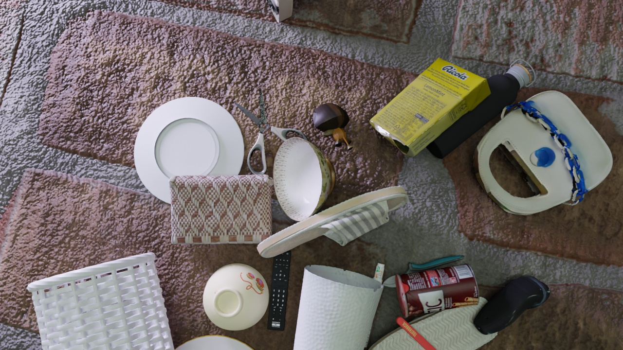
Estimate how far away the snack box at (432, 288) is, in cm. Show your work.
Opposite edges: (397, 297), (476, 281)
Physical size across the view ≈ 13.3 cm
Size in pixels = √((476 − 397)² + (297 − 281)²) = 81 px
Focal length ≈ 450 px
Distance = focal length × physical size / size in pixels = 450 × 13.3 / 81 = 73.9 cm
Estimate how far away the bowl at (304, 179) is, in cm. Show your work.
Opposite edges: (299, 137), (299, 221)
Physical size across the view ≈ 14.7 cm
Size in pixels = 221 − 137 = 84 px
Distance = focal length × physical size / size in pixels = 450 × 14.7 / 84 = 78.8 cm
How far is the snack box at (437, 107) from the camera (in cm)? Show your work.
Opposite edges: (391, 143), (469, 71)
Physical size across the view ≈ 18.5 cm
Size in pixels = √((469 − 391)² + (143 − 71)²) = 106 px
Distance = focal length × physical size / size in pixels = 450 × 18.5 / 106 = 78.5 cm
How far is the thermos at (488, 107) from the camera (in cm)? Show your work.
Opposite edges: (428, 149), (530, 66)
Physical size across the view ≈ 23.5 cm
Size in pixels = √((530 − 428)² + (149 − 66)²) = 132 px
Distance = focal length × physical size / size in pixels = 450 × 23.5 / 132 = 80.1 cm
